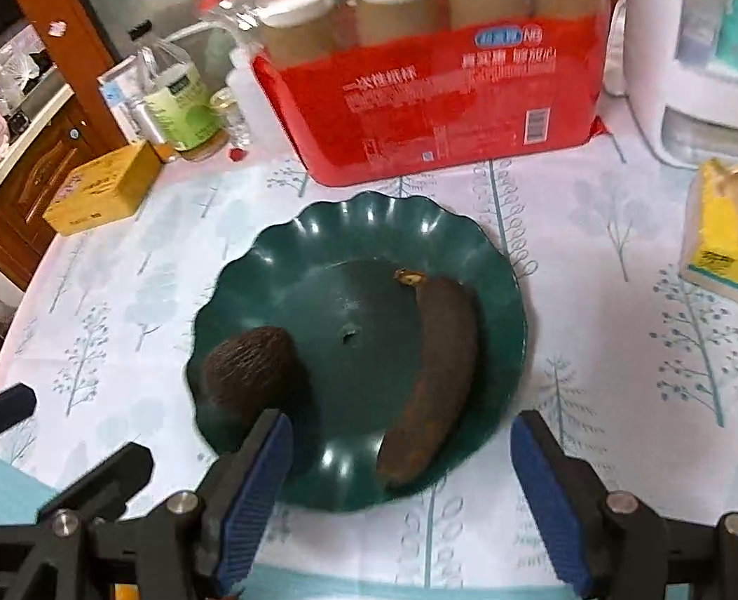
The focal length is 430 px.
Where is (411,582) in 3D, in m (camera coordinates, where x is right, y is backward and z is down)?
(0.022, -0.207, 0.161)

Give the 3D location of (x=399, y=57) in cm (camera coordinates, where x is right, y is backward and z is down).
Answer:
(1.9, -26.6, -17.0)

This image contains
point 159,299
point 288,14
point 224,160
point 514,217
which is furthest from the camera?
point 224,160

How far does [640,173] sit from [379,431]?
0.315 metres

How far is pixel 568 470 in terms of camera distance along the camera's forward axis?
0.084m

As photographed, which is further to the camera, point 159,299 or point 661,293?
point 159,299

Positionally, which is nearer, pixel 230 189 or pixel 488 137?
pixel 488 137

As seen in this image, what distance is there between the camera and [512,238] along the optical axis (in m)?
0.317

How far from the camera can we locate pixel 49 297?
1.469 ft

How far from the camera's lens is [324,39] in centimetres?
25.7

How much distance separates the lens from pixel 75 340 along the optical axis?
38.7cm

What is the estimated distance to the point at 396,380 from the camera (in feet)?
0.889

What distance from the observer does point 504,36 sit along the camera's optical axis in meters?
0.251

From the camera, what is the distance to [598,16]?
233 millimetres

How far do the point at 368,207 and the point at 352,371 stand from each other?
13.4cm

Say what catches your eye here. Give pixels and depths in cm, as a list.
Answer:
- dark avocado (252,370): 24.6 cm
- dark green scalloped plate (322,243): 34.3 cm
- blackened banana (438,377): 23.3 cm

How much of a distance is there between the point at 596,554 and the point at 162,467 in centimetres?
31.1

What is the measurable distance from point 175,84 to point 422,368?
0.416 metres
